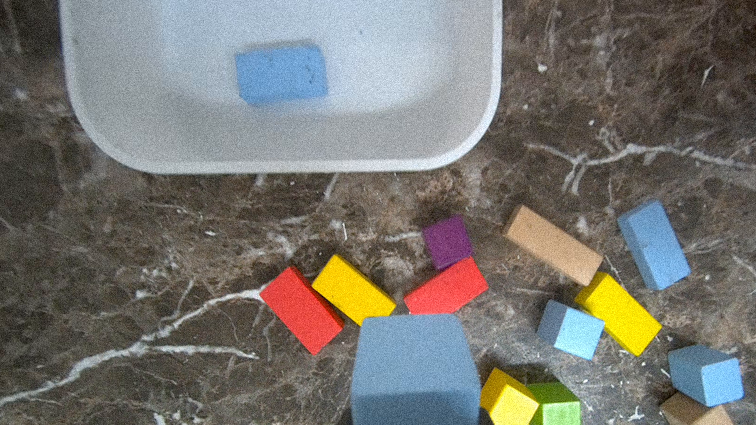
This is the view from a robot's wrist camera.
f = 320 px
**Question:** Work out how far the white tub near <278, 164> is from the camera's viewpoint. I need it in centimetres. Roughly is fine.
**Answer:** About 18 centimeters from the camera.

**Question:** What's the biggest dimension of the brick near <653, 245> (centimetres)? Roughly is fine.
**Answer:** It measures roughly 6 centimeters.

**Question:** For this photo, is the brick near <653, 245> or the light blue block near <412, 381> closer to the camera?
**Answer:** I'd say the light blue block.

